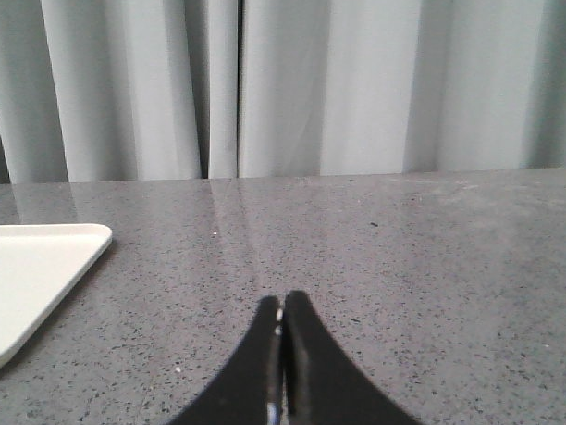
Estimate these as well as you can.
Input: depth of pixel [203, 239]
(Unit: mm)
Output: Around 442 millimetres.
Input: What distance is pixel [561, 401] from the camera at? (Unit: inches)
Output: Around 9.3 inches.
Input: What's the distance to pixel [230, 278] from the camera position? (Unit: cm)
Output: Around 36.8 centimetres.
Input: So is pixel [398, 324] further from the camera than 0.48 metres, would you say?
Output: No.
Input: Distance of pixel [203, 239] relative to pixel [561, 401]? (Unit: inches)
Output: Around 12.2 inches.
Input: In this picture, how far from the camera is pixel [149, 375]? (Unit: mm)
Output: Around 262 millimetres.
